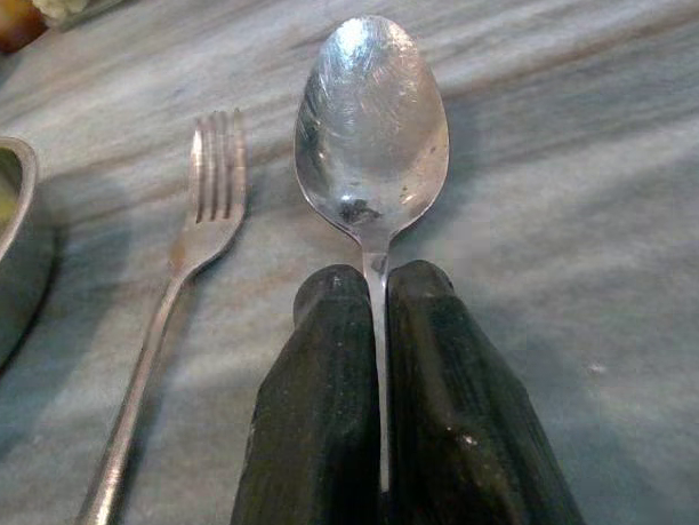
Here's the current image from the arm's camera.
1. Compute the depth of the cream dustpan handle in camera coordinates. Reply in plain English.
The camera can't see the cream dustpan handle from here.
2. Depth estimate for the spot at (431,443), please. Reply in plain English.
The camera is 2.5 in from the spot at (431,443).
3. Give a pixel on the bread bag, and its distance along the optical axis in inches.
I don't see any bread bag in this image.
4. Camera-to-spoon range? Reply in plain English.
5.1 in, roughly.
